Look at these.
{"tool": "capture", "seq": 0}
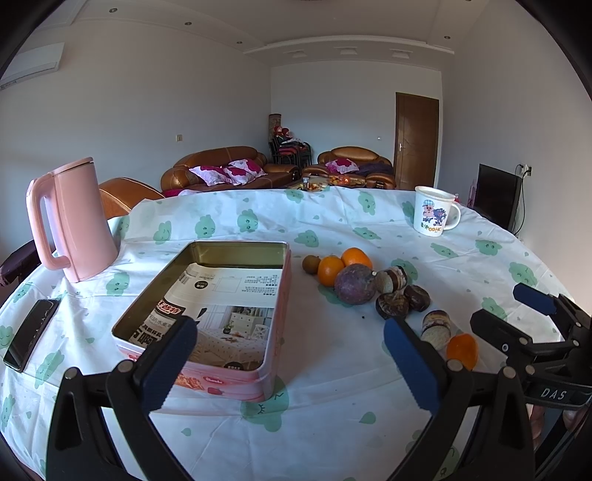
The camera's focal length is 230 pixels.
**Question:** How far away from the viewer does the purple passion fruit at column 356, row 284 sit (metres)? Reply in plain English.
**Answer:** It's 0.241m away.

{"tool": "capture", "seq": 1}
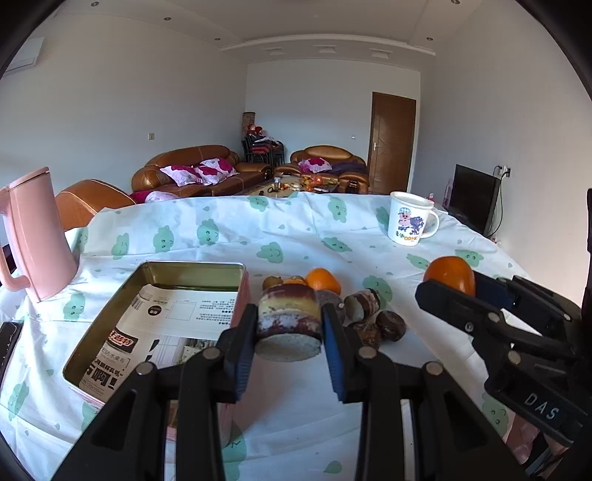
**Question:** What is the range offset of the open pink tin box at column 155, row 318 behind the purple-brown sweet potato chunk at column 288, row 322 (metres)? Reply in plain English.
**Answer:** I'd say 0.139m.

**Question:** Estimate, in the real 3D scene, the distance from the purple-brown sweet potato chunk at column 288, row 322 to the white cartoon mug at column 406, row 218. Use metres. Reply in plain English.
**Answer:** Best guess: 0.409m.

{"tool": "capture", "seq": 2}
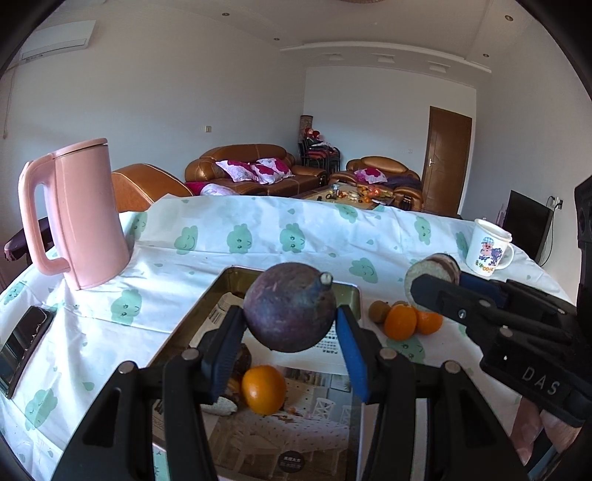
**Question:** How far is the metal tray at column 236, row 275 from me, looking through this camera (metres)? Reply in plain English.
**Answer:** I'd estimate 0.256m.

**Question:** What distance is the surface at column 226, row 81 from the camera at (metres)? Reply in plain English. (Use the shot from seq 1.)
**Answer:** Close to 3.246m.

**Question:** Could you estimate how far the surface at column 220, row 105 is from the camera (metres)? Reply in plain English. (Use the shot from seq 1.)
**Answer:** 3.343m or so.

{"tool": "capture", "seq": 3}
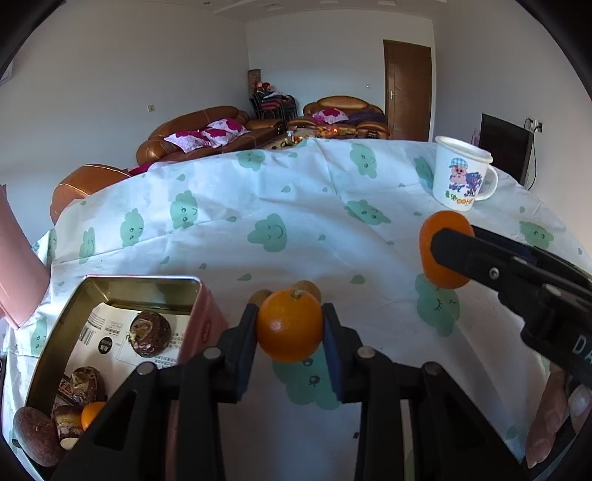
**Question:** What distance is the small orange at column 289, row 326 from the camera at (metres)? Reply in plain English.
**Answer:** About 0.099m from the camera.

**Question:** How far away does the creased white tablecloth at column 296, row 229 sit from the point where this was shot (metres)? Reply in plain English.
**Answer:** Close to 0.254m.

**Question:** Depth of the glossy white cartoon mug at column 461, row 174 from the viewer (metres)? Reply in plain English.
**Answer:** Close to 0.235m.

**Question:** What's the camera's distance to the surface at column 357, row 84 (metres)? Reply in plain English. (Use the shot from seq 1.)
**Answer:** That's 3.356m.

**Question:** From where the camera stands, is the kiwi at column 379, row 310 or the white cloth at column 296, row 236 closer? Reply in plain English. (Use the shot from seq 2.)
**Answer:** It's the kiwi.

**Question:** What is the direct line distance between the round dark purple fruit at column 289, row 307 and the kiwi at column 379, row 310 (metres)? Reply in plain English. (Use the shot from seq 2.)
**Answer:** roughly 0.174m

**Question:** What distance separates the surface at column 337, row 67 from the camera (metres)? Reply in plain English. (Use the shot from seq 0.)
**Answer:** Approximately 3.342m.

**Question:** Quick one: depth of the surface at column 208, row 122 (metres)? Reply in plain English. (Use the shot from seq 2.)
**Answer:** 2.458m from the camera.

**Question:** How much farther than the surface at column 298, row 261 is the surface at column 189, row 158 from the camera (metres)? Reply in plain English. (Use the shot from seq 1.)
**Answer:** 2.325m.

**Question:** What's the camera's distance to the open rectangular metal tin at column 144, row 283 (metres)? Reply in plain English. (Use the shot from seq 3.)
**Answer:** Roughly 0.153m from the viewpoint.

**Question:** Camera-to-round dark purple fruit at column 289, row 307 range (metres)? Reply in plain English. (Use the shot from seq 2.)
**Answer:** Approximately 0.100m.

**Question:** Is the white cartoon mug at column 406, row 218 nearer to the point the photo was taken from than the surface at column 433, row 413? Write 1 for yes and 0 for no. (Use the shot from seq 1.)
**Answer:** 0

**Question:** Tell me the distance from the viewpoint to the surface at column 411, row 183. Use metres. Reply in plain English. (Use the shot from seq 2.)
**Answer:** About 3.244m from the camera.

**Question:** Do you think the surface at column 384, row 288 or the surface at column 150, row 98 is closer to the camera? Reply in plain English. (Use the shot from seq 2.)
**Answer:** The surface at column 384, row 288 is closer.

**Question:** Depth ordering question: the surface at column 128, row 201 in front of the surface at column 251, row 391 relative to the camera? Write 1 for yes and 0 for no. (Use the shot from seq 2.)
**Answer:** 0

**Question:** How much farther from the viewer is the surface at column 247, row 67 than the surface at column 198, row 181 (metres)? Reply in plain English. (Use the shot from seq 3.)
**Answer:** Estimated 3.008m.

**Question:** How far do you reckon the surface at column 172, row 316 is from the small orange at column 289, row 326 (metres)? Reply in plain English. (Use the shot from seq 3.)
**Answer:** The distance is about 0.124m.

